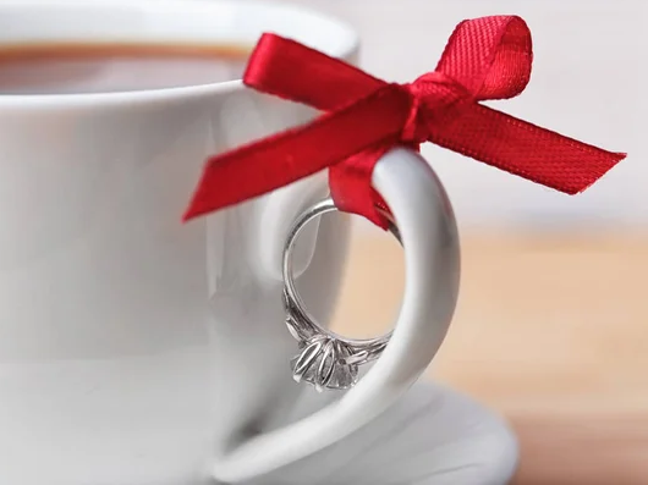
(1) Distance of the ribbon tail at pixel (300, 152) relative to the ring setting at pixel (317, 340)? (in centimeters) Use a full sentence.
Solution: Measured in 3D, the distance from the ring setting at pixel (317, 340) to the ribbon tail at pixel (300, 152) is 4.1 centimeters.
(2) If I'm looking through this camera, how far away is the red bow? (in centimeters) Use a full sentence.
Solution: The camera is separated from the red bow by 26.6 centimeters.
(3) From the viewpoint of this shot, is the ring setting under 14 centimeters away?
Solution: no
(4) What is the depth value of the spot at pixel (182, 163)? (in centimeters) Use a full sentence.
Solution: Looking through the camera, the spot at pixel (182, 163) is about 27.3 centimeters away.
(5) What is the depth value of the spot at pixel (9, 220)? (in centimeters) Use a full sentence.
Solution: In camera coordinates, the spot at pixel (9, 220) has a depth of 26.9 centimeters.
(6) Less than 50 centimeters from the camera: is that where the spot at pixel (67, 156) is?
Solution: yes
